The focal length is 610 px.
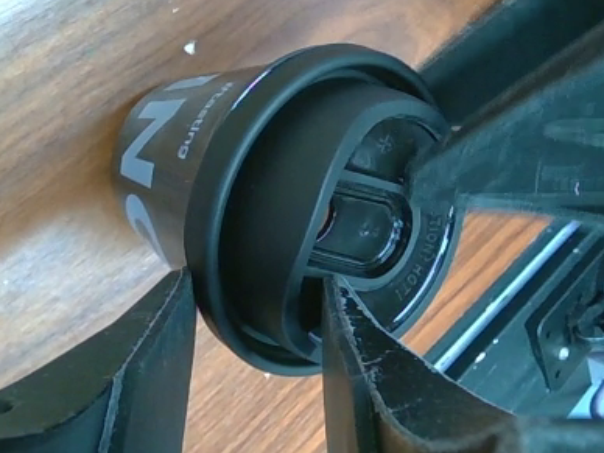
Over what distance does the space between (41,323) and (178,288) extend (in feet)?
0.363

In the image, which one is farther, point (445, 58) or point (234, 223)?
point (445, 58)

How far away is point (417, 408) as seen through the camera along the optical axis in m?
0.075

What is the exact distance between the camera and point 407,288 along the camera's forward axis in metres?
0.170

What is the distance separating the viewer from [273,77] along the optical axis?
139 mm

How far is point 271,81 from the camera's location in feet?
0.453

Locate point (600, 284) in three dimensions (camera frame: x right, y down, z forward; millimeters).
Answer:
(216, 41, 446)

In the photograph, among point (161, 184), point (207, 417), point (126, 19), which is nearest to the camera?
point (161, 184)

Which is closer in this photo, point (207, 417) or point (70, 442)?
point (70, 442)

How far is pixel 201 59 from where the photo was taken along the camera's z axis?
0.229 metres

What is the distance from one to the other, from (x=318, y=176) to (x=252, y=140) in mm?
18

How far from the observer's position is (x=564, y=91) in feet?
0.428

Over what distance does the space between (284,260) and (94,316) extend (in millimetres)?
125

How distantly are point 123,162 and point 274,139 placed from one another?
7.5 centimetres

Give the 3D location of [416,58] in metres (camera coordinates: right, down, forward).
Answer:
(0.057, -0.084, 0.298)

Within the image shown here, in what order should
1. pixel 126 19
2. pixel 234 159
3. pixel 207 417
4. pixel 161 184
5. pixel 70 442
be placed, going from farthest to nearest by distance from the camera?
pixel 207 417 > pixel 126 19 > pixel 161 184 > pixel 234 159 > pixel 70 442

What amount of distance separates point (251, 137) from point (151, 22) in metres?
0.106

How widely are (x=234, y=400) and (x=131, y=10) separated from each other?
0.569 feet

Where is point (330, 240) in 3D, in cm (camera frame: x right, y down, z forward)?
(0.7, 0.3, 15.7)

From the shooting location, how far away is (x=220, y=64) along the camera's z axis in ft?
0.770

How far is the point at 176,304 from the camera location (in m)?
0.123

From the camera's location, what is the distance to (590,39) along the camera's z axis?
0.130 metres
